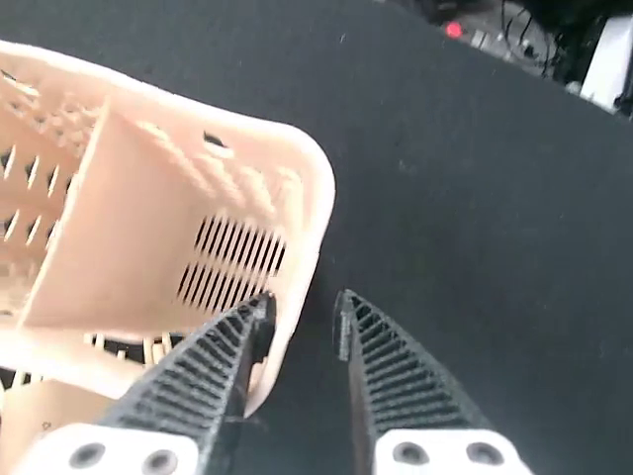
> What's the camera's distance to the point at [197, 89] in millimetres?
about 289 millimeters
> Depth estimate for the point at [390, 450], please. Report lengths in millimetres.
about 76 millimeters
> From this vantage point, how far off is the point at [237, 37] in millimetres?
about 296 millimeters
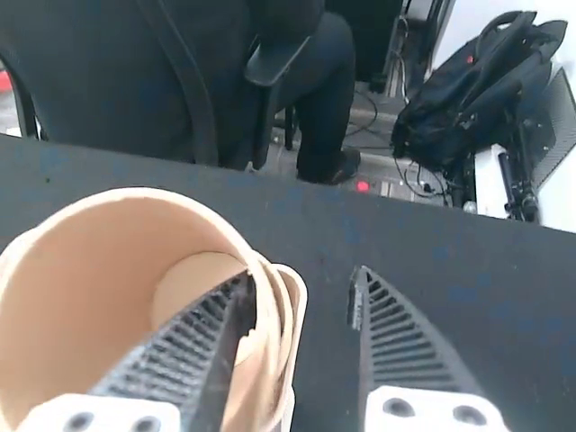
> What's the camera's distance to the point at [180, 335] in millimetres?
about 96 millimeters
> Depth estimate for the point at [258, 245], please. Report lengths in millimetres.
about 374 millimeters
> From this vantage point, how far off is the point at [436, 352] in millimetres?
about 87 millimeters
